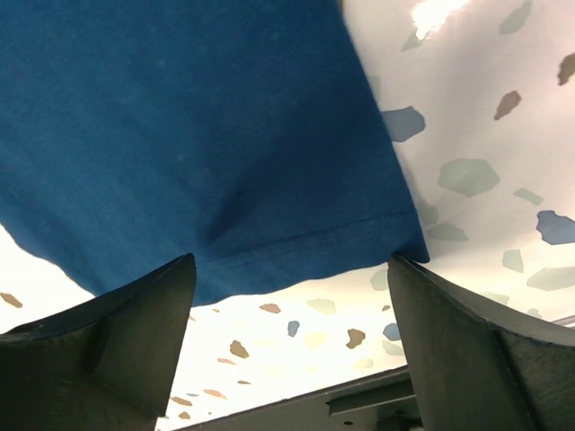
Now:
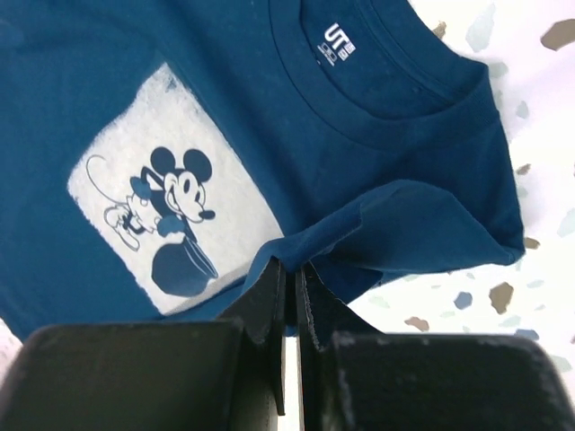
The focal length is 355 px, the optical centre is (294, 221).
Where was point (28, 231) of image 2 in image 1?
out of view
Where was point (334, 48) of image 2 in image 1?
out of view
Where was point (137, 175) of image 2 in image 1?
out of view
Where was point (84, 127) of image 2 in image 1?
out of view
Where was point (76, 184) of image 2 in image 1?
out of view
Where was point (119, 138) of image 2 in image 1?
out of view
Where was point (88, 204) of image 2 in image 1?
out of view
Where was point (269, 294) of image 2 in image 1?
on the gripper
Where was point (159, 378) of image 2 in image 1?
on the gripper
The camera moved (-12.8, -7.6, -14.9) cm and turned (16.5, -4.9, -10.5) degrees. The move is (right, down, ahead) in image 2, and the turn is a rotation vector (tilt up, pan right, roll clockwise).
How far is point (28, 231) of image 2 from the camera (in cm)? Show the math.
In image 1: out of view, so can't triangulate
Depth by eye ≈ 39.4 cm
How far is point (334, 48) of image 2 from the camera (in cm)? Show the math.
In image 1: out of view, so can't triangulate
Depth by eye ≈ 22.9 cm
